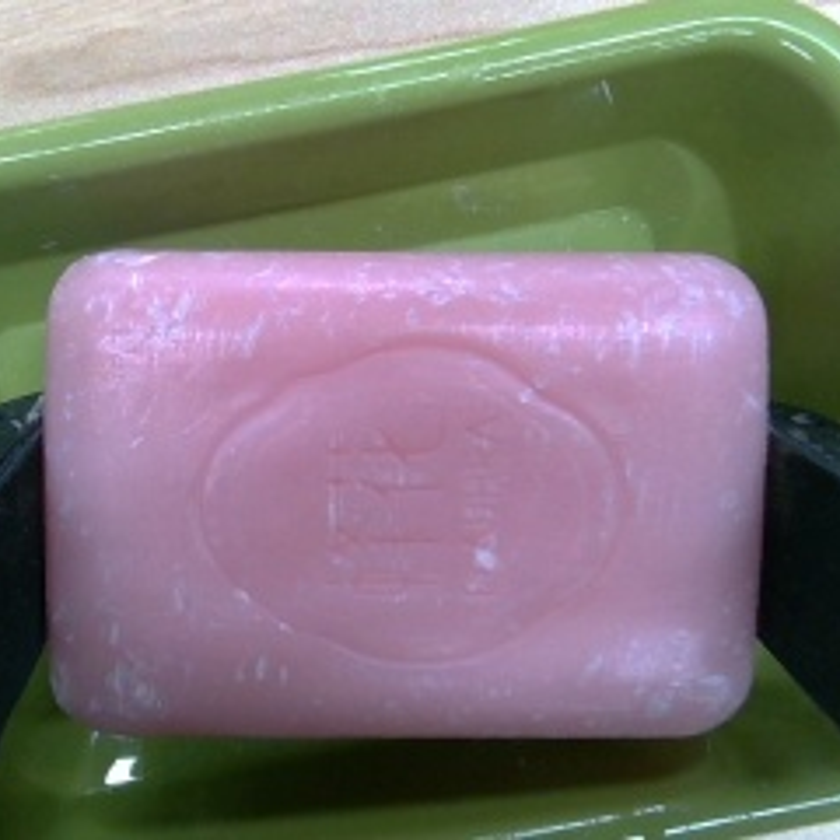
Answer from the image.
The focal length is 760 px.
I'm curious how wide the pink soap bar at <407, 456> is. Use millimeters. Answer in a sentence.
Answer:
The pink soap bar at <407, 456> measures 46 mm across.
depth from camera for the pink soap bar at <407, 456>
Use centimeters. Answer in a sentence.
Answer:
The pink soap bar at <407, 456> sits 7.1 cm from the camera.
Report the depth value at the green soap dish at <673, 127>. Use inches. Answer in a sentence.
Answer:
From the viewpoint of this photo, the green soap dish at <673, 127> is 3.7 in away.
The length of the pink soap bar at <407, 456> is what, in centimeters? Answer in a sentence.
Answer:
The estimated length of the pink soap bar at <407, 456> is 7.0 cm.
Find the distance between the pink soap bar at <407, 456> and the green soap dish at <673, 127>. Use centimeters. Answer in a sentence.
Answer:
The green soap dish at <673, 127> lies at a distance from the pink soap bar at <407, 456> of about 5.9 cm.
